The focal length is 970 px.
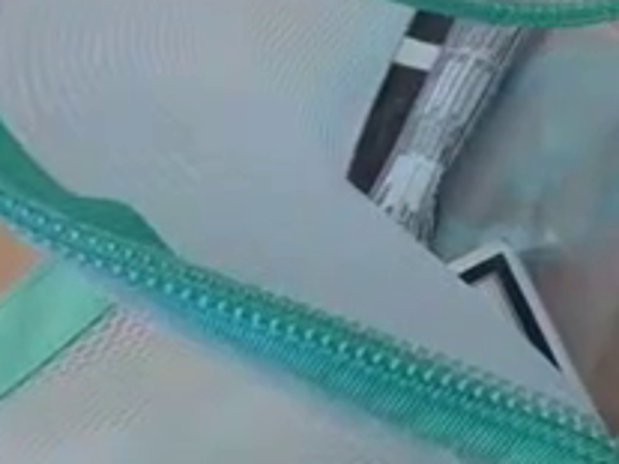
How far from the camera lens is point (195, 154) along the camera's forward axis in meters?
0.223

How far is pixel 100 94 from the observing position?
9.06 inches

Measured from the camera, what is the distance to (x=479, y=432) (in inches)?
3.77

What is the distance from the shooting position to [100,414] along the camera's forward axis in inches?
8.75

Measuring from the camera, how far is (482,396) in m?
0.097

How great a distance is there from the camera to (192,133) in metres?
0.227
